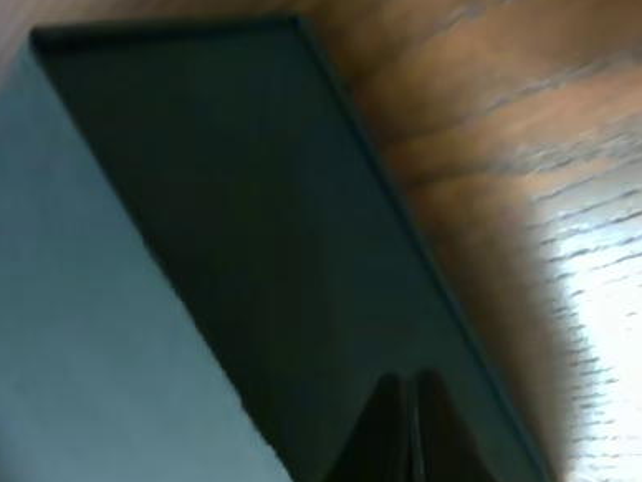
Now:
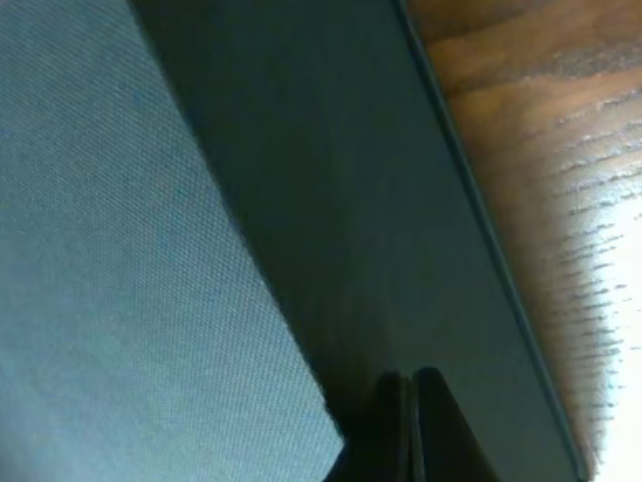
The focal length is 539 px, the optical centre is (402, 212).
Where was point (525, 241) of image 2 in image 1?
[483, 310]
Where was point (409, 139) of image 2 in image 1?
[370, 234]
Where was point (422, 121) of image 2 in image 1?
[384, 215]
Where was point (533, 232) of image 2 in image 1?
[490, 304]
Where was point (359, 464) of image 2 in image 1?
on the gripper
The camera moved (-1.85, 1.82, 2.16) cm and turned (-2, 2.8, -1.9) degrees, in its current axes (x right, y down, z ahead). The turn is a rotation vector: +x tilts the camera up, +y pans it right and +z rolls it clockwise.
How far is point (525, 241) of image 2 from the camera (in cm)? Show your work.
In image 1: (483, 310)
Lens distortion: small
With the camera's turn undone = (483, 310) rotated by (2, -2.8, 1.9) degrees = (453, 292)
Parallax in x = 453 − 525 = -72 px
Pixels from centre = 453 − 402 = 51 px
Depth = (focal length × move right − pixels from centre × move ahead) / parallax = (539 × (-1.85) − 51 × 2.16) / (-72) = (-997.15 − 110.16) / (-72) = -1107.31 / (-72) = 15.4 cm
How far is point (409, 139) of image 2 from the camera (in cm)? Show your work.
In image 1: (370, 234)
Lens distortion: small
With the camera's turn undone = (370, 234) rotated by (2, -2.8, 1.9) degrees = (343, 214)
Parallax in y = 214 − 139 = 75 px
Pixels from centre = 214 − 212 = 2 px
Depth = (focal length × move down − pixels from centre × move ahead) / parallax = (539 × 1.82 − 2 × 2.16) / 75 = (980.98 − 4.32) / 75 = 976.66 / 75 = 13.0 cm
